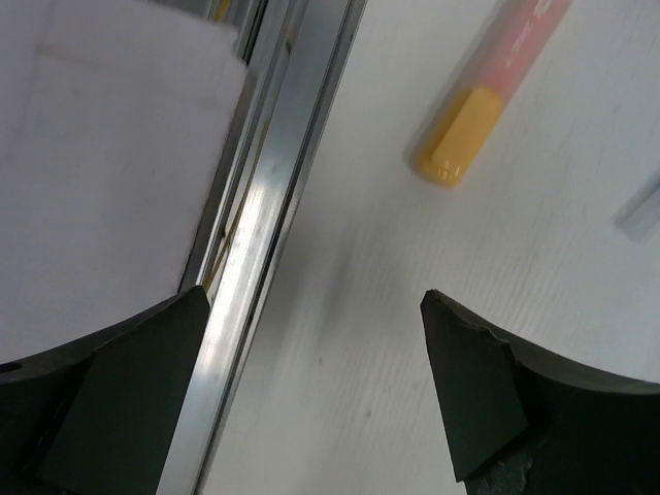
Between point 351,399 and the marker at pixel 469,139, the one that lies farther from the camera is point 351,399.
Between the rail at pixel 268,237 and point 578,453, the one that lies farther from the camera is the rail at pixel 268,237.
The estimated depth of point 557,236 from the camera is 8 in.
